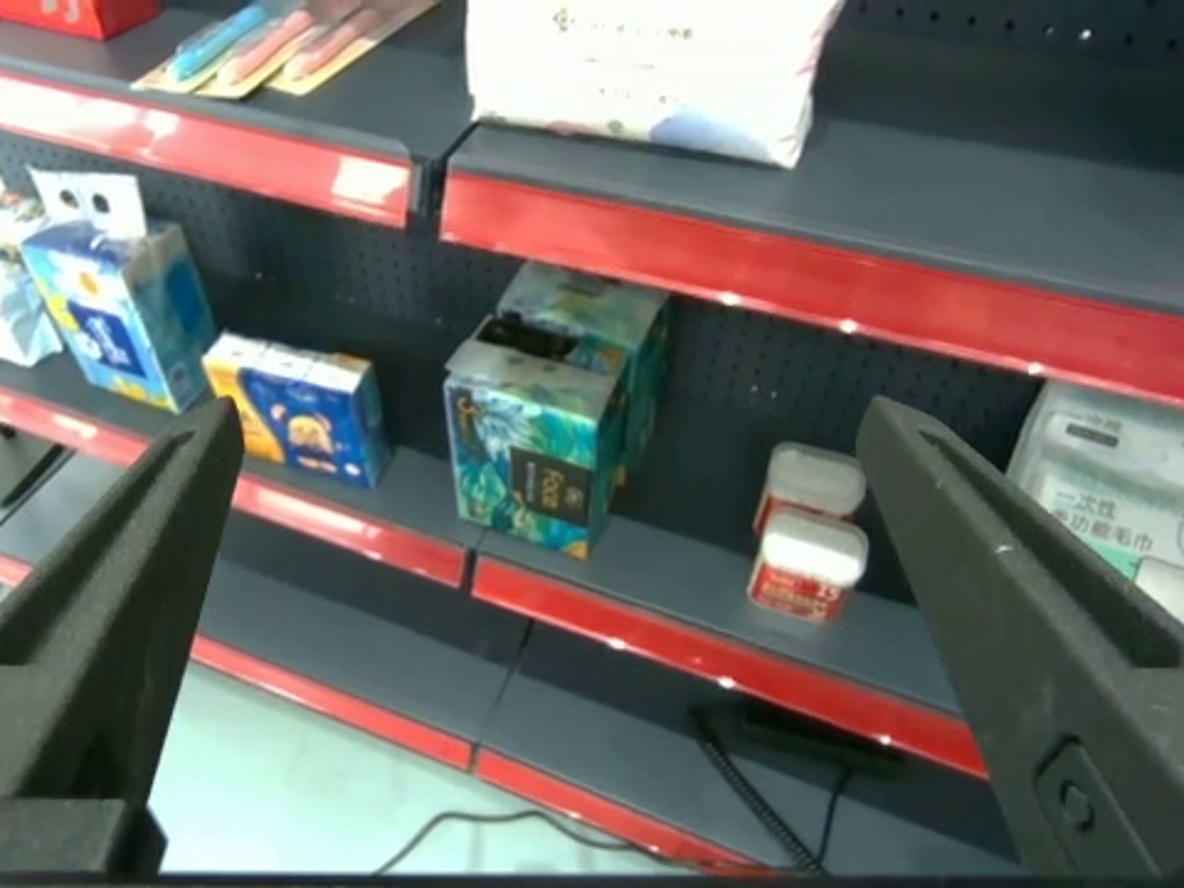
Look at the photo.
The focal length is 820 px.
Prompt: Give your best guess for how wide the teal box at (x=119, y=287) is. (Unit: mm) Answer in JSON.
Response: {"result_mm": 149}

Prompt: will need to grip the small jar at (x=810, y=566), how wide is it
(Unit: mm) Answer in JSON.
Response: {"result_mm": 78}

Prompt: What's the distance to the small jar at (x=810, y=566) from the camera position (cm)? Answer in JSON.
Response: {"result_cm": 65.9}

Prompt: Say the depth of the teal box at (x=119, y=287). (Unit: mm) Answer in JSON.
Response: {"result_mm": 734}

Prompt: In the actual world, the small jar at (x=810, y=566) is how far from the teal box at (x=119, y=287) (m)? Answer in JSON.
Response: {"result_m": 0.644}

